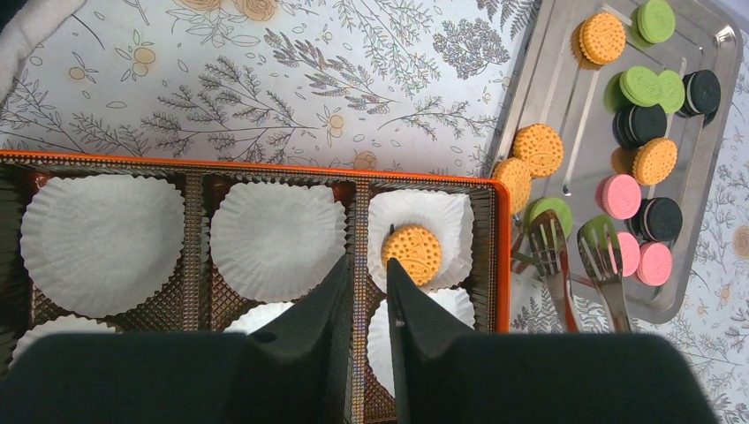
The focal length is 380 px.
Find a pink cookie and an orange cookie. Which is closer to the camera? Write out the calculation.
Pink cookie: at (656, 261), depth ≈ 38.5 cm
Orange cookie: at (412, 245), depth ≈ 29.9 cm
Depths: 29.9 < 38.5
Closer: orange cookie
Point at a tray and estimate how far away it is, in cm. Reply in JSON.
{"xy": [565, 97], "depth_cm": 36.3}
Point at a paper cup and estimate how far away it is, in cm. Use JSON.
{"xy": [102, 225], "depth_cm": 24.7}
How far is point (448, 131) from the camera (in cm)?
32.6
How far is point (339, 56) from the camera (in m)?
0.299
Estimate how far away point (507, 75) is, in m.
0.345
